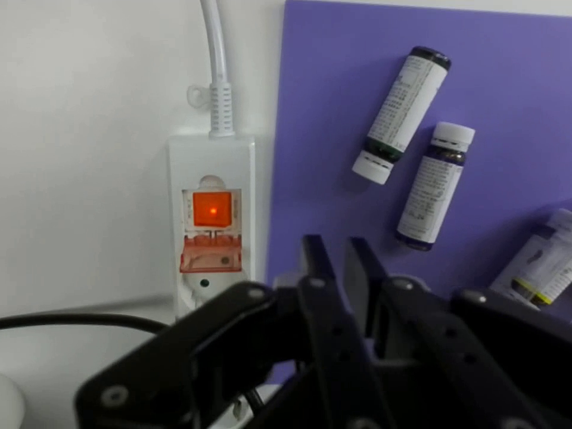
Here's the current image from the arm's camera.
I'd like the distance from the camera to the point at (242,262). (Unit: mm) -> 259 mm or so.
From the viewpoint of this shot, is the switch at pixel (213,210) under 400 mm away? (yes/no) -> Yes
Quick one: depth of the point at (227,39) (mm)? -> 254 mm.
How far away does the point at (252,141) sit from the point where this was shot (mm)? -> Roughly 265 mm.
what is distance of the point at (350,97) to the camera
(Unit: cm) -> Around 27.1 cm.
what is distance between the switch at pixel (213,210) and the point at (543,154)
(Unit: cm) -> roughly 21.7 cm
